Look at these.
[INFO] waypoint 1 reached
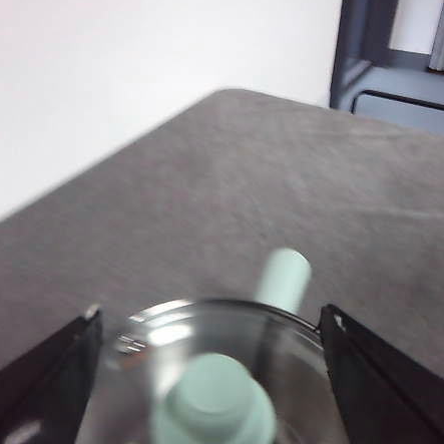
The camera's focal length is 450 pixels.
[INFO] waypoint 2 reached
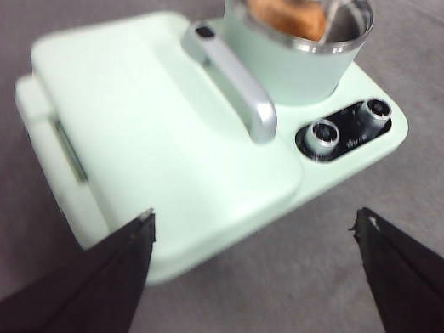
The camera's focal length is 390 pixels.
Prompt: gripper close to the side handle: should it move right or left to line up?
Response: left

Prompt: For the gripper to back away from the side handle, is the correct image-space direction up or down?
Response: down

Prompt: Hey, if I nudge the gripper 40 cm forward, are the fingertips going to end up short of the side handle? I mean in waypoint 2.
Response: no

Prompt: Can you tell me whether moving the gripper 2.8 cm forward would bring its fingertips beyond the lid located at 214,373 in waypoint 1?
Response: no

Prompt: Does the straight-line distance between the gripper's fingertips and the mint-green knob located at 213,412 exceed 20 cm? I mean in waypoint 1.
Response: no

